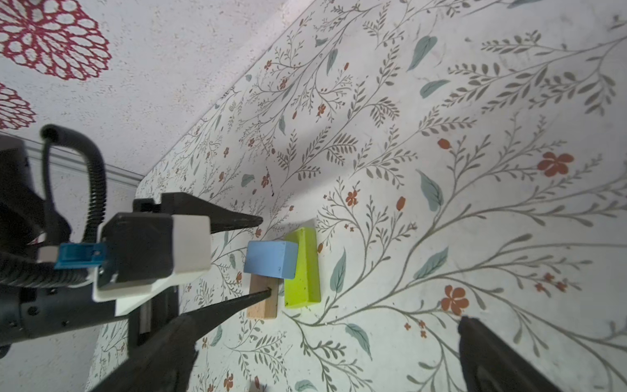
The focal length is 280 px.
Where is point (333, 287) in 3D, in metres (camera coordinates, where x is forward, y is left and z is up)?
(0.231, -0.017, -0.070)

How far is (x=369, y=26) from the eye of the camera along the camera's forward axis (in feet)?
0.919

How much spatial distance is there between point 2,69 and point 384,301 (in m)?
0.773

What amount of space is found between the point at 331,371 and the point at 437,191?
146 millimetres

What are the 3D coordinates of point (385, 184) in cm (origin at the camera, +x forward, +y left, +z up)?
(21.8, -5.8, 0.9)

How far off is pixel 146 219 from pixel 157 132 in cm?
65.4

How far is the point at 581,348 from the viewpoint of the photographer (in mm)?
122

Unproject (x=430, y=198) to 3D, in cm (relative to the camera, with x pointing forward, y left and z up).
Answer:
(18.9, -8.2, -0.1)

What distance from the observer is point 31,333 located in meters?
0.201

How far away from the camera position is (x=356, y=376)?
0.197 meters

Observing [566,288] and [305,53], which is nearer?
[566,288]

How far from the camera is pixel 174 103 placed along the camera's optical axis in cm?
62.1

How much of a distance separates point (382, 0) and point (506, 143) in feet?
0.675

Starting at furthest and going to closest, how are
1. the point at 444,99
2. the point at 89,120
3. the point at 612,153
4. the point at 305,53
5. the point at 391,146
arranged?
the point at 89,120
the point at 305,53
the point at 391,146
the point at 444,99
the point at 612,153

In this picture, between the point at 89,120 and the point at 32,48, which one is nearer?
the point at 32,48

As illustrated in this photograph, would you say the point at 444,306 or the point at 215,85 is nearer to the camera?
the point at 444,306

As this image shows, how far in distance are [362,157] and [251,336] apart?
0.658ft

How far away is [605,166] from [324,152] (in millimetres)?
205

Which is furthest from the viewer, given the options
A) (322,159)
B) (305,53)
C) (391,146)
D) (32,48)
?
(32,48)

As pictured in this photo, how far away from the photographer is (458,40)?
20.2 cm

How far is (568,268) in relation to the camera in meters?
0.130

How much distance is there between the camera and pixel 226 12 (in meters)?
0.445

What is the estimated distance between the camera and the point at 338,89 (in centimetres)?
29.1
